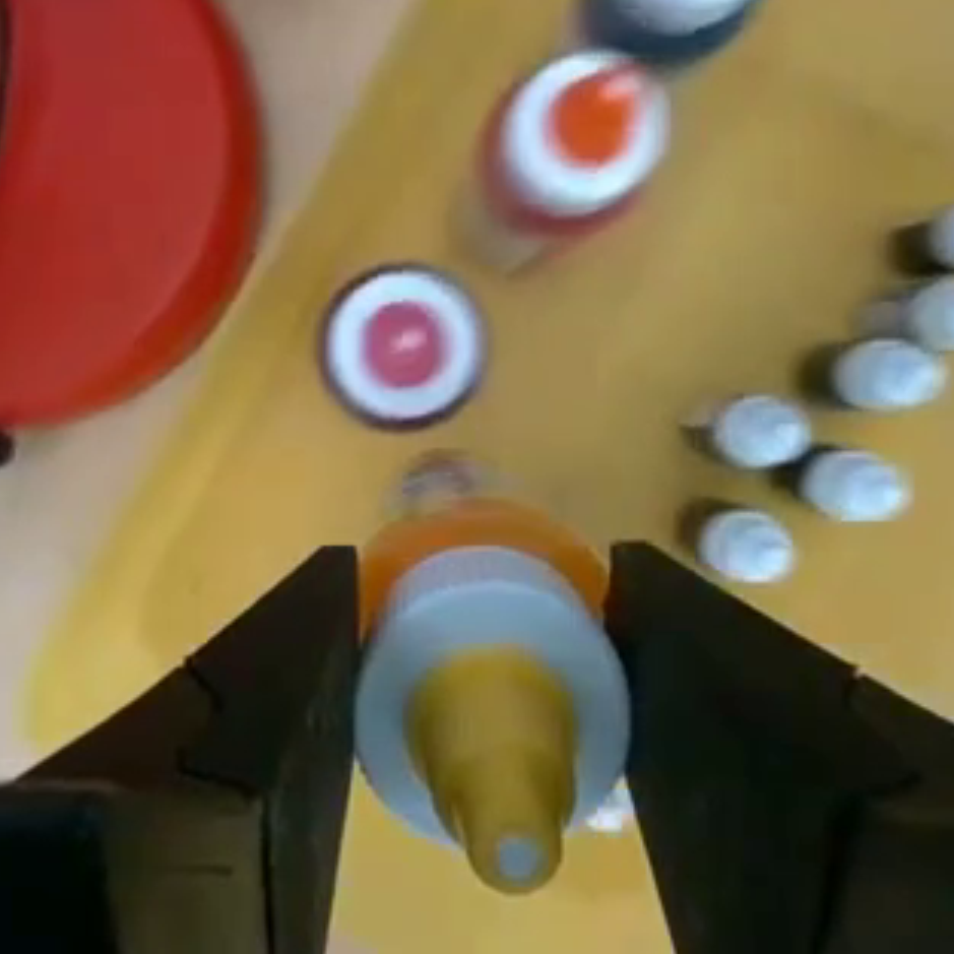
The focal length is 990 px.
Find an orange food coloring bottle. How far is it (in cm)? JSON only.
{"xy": [489, 681], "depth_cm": 8.5}
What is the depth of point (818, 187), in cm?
27.8
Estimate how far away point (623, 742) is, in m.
0.089
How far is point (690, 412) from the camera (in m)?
0.277
